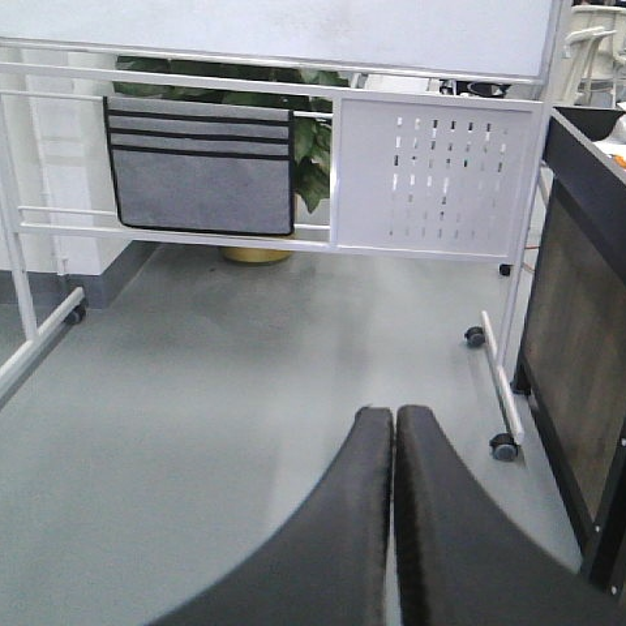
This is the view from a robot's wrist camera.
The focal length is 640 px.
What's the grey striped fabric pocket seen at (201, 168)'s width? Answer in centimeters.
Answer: 41.3 centimeters
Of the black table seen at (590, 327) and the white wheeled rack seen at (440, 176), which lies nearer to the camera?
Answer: the black table
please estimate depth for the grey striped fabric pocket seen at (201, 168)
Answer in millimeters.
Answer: 1458 millimeters
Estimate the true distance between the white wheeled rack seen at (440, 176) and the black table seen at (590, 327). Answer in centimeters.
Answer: 49.6 centimeters
